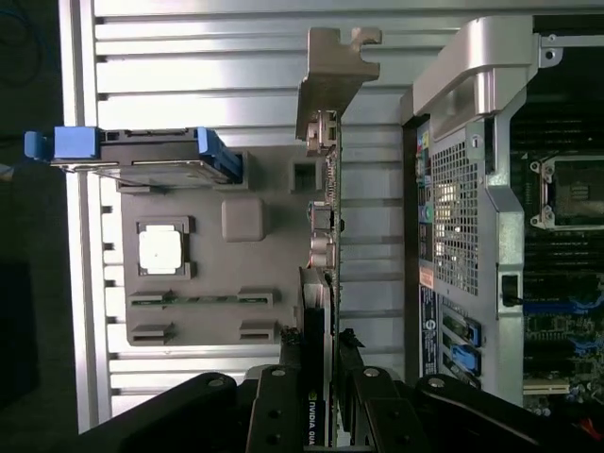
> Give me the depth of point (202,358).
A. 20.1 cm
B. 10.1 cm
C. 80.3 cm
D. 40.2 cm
D. 40.2 cm
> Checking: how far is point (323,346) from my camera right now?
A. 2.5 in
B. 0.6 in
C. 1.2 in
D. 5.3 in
D. 5.3 in
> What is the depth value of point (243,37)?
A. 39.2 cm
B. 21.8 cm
A. 39.2 cm
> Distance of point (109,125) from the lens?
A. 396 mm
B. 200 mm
A. 396 mm
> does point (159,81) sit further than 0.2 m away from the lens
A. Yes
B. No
A. Yes
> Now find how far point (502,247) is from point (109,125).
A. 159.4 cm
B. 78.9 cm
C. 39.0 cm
C. 39.0 cm
